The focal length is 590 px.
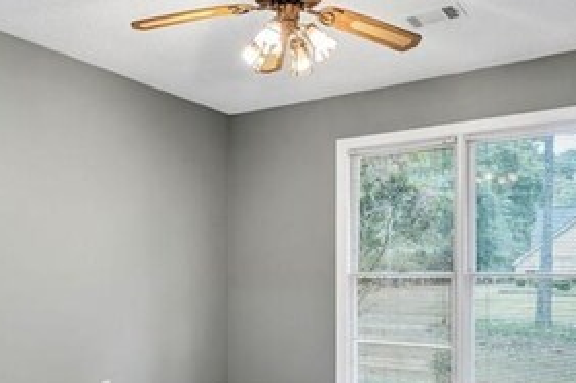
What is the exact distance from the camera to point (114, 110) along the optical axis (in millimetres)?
4238

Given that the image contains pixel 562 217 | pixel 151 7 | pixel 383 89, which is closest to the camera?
pixel 151 7

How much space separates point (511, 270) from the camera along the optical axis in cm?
395

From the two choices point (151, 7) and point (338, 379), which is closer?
point (151, 7)

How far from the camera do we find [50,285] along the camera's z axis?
145 inches

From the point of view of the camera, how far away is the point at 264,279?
4961 millimetres

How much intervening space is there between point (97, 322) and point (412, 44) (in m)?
2.68

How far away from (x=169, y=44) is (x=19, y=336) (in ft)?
6.43

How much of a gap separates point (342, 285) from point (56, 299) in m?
2.08

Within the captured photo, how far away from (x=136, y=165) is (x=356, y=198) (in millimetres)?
1691

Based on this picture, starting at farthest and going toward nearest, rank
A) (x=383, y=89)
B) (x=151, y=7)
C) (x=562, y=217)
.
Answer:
1. (x=383, y=89)
2. (x=562, y=217)
3. (x=151, y=7)

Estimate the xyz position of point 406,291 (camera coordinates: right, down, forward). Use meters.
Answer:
(0.89, 0.76, 4.39)

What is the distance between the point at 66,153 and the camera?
3.87 metres

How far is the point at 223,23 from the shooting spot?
3.46 meters

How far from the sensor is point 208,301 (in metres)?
4.90

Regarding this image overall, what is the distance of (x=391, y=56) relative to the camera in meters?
3.93

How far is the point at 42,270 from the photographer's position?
143 inches

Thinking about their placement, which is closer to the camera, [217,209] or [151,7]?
[151,7]

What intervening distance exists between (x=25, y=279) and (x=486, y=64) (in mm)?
3255

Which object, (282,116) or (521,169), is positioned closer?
(521,169)

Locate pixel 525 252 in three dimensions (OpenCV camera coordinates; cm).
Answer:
(159, 42, 392)

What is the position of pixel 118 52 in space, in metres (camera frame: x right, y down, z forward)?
(-1.06, -0.84, 3.89)

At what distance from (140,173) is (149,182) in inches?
3.7
